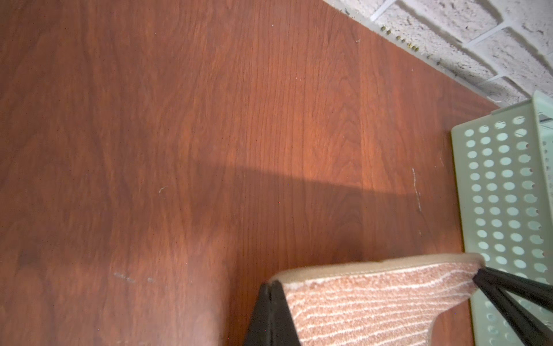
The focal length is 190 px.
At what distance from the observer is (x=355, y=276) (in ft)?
0.44

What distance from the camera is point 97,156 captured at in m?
0.12

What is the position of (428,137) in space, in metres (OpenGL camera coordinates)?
(0.216, 0.051, -0.269)

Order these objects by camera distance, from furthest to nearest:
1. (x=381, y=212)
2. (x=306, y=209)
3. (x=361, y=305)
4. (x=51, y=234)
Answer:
(x=381, y=212) > (x=306, y=209) > (x=361, y=305) > (x=51, y=234)

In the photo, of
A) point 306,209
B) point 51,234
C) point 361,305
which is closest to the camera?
point 51,234

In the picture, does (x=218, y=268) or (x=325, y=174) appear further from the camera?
(x=325, y=174)

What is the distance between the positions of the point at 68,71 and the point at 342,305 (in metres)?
0.22

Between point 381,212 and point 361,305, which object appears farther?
point 381,212

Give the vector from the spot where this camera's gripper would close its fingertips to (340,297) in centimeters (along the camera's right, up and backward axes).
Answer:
(4.5, -2.6, -3.5)

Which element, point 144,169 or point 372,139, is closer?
point 144,169

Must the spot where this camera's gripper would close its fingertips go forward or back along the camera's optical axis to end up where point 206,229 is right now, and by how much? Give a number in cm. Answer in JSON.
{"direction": "forward", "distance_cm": 4.7}

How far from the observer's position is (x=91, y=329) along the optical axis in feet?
0.37

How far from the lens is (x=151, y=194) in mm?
131

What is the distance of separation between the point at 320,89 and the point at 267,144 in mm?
86

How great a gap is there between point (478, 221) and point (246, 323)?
325 mm

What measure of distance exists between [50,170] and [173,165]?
0.06 m

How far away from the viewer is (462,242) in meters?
0.28

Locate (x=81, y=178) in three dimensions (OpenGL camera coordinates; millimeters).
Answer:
(-116, -1, -117)

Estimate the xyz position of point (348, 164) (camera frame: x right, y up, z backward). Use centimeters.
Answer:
(8.1, 1.2, -20.6)

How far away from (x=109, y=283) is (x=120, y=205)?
0.144 ft

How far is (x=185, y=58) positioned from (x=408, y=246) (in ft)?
0.97

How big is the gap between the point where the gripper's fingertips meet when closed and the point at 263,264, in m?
0.07

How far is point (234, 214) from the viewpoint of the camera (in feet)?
0.50

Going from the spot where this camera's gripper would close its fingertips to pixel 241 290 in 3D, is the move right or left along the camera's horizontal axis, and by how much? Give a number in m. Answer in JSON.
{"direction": "left", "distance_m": 0.024}

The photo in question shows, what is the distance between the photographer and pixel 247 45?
0.559ft

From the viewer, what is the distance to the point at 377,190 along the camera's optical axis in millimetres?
219

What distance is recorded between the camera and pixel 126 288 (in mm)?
121
